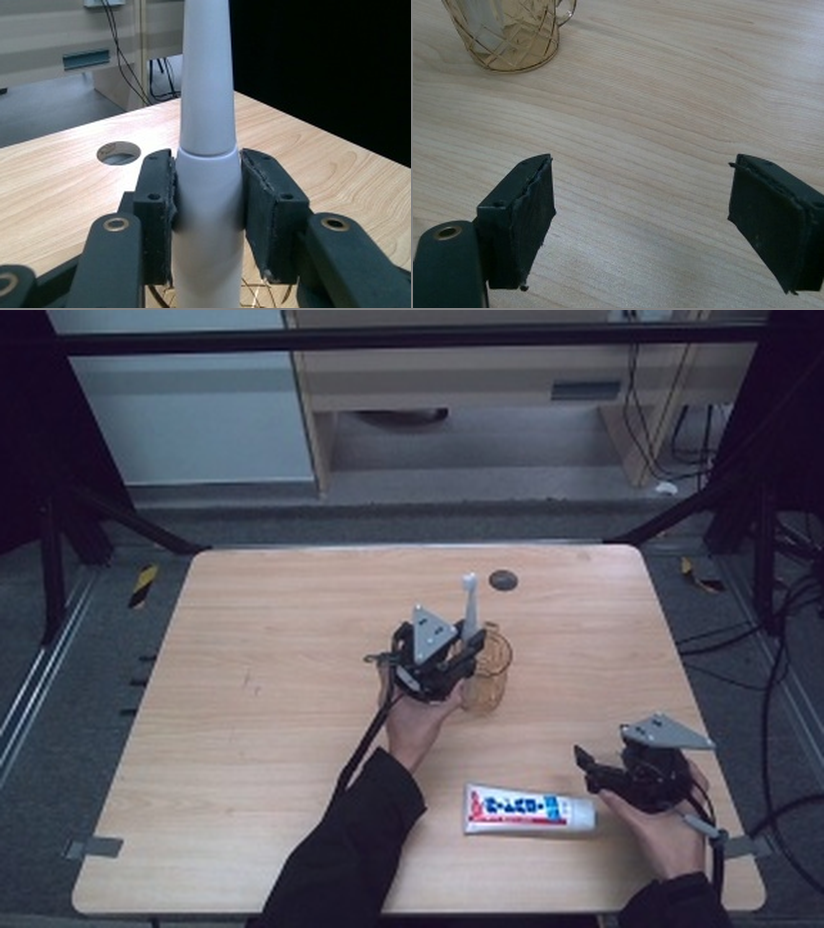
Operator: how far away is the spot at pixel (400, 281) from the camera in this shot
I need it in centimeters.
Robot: 5.5 cm.
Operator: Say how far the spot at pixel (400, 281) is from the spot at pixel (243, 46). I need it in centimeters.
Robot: 139.2 cm.
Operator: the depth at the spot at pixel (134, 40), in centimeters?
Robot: 135.2 cm.
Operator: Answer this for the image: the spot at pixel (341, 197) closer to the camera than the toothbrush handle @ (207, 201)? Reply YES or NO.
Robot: NO.
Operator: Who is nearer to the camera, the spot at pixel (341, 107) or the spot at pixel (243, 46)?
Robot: The spot at pixel (341, 107).
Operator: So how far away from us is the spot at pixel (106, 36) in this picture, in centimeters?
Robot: 125.2 cm.
